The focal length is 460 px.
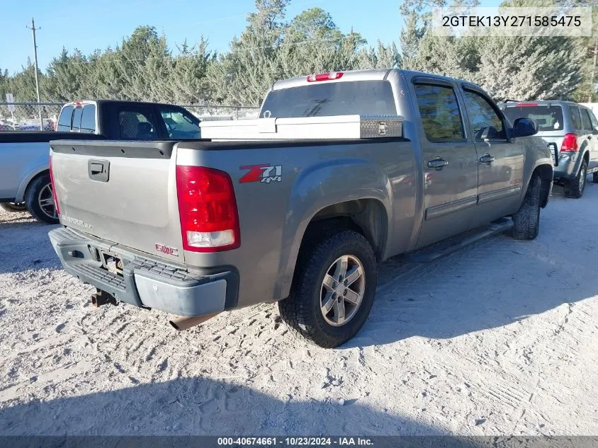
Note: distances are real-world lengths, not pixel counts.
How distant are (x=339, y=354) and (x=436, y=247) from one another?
6.46 ft

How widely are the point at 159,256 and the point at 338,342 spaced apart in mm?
1406

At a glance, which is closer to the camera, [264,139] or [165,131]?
[264,139]

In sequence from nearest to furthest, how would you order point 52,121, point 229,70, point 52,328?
point 52,328 → point 52,121 → point 229,70

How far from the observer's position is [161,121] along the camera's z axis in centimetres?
786

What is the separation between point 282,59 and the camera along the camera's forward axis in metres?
29.2

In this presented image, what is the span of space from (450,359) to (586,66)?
42.6 m

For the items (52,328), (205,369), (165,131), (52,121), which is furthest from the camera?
(52,121)

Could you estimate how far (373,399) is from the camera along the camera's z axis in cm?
276

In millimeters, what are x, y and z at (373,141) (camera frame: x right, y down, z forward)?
(547, -606, 3356)

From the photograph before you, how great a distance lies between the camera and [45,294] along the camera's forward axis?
430cm

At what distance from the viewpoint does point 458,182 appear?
4200mm

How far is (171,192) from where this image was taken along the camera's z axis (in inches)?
96.6

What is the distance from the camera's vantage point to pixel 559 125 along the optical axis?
8.89 m

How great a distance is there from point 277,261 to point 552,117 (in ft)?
27.4

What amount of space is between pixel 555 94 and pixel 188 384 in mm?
26387

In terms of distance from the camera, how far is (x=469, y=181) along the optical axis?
4.38 m

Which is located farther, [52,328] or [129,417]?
[52,328]

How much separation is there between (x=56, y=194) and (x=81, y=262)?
65cm

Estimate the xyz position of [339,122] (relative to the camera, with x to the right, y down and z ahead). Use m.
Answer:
(0.30, -0.76, 3.41)

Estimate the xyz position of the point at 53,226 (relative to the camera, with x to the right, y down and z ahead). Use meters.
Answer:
(-3.68, 0.03, 6.88)

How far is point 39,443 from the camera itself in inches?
94.5
